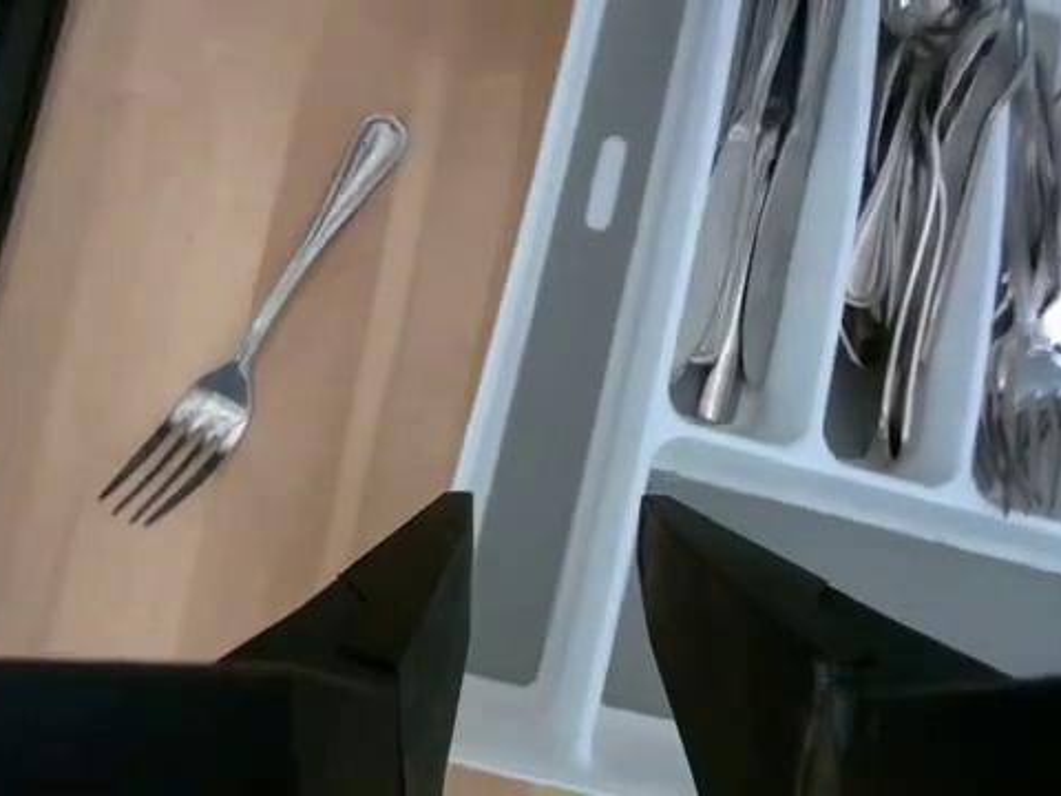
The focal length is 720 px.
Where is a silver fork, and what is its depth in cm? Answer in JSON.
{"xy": [195, 438], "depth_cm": 27.9}
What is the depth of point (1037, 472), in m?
0.265
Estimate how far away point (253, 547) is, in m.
0.277
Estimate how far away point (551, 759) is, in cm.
23.8
